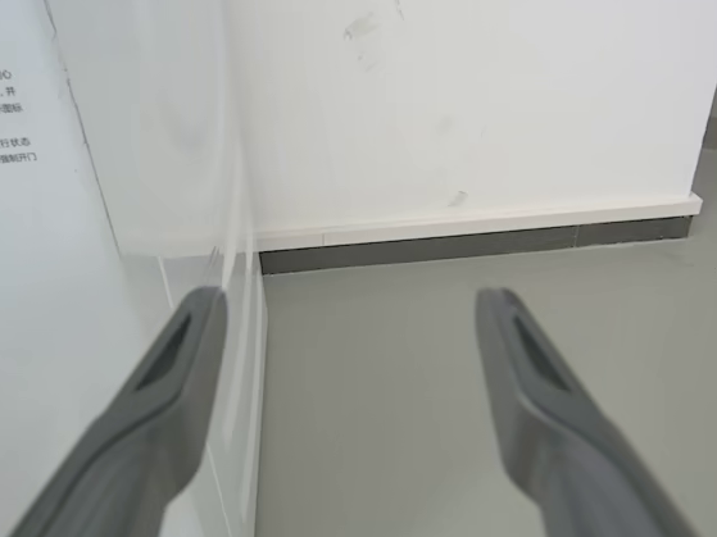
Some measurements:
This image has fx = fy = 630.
Would you say the spot at pixel (98, 164) or the spot at pixel (557, 492) is farther from the camera?
Answer: The spot at pixel (98, 164)
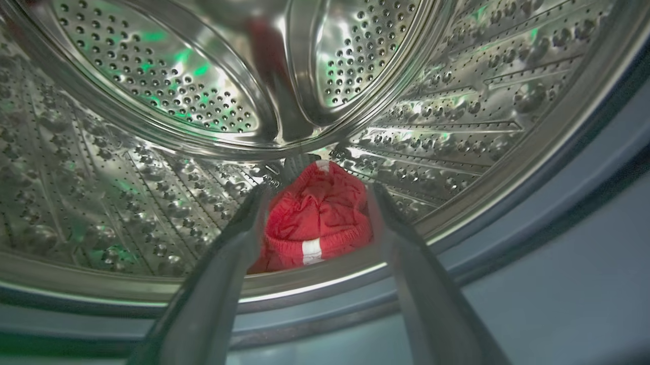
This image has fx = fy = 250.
Would you say the red garment at (317, 218) or the spot at pixel (312, 296) is farther from the camera?
Answer: The red garment at (317, 218)
